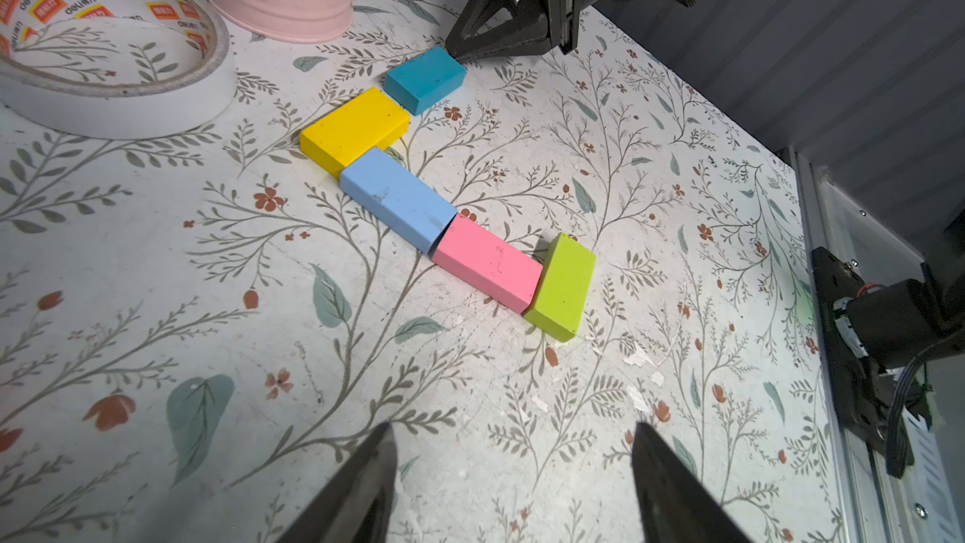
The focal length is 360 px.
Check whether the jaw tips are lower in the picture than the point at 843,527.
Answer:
no
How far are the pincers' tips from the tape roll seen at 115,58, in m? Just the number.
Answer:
0.264
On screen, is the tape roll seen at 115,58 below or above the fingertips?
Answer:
above
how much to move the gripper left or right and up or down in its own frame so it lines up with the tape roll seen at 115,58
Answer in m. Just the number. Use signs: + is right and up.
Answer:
-0.206, 0.082
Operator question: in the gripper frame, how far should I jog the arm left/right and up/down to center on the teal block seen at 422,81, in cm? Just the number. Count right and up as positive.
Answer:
-6.4, 6.6
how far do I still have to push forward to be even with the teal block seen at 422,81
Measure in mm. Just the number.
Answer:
213
